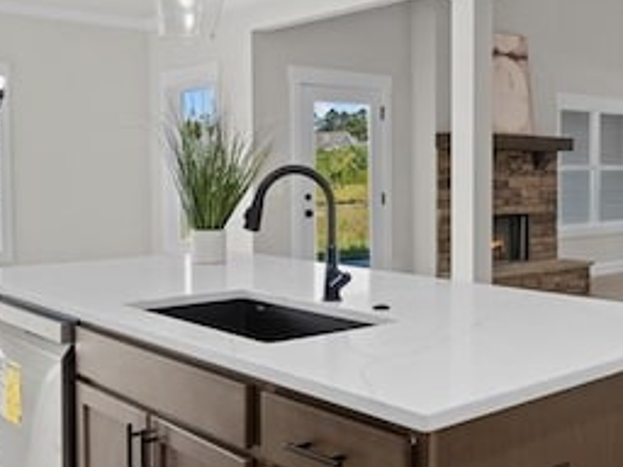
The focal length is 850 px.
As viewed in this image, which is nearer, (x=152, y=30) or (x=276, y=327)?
(x=276, y=327)

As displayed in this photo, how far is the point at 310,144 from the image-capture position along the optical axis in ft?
23.8

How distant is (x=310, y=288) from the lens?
260 cm

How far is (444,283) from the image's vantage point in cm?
263

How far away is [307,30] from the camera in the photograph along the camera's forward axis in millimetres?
7105

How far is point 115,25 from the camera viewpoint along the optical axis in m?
7.88

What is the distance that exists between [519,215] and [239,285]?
19.1 feet

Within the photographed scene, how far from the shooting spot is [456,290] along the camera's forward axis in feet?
8.23

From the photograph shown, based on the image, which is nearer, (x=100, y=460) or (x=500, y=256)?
(x=100, y=460)

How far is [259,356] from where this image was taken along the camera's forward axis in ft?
5.45

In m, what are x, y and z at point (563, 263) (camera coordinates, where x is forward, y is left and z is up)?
(7.74, -2.38, -0.29)

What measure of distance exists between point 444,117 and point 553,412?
6280 mm

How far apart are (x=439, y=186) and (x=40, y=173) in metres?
3.43

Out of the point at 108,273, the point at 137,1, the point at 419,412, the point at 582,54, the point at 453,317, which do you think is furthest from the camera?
the point at 582,54

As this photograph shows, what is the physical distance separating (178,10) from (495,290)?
5.34 feet

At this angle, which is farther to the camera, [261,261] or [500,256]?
[500,256]

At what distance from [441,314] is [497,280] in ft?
16.7

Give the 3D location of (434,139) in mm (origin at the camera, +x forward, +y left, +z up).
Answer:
(7519, -1121, 848)

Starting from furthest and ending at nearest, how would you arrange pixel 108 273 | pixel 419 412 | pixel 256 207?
pixel 108 273 → pixel 256 207 → pixel 419 412

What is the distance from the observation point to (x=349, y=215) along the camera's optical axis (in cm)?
744

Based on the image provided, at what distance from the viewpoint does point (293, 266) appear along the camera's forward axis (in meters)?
3.17

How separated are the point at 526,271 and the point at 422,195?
1.18 metres

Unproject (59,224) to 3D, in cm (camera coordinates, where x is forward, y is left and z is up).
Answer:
(773, 214, 9)
